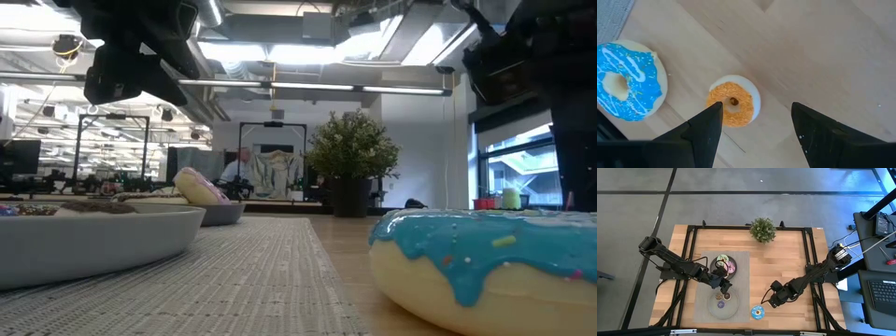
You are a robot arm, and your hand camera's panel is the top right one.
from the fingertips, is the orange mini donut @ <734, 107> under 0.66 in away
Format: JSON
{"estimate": false}
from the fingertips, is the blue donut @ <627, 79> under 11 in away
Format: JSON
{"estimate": true}
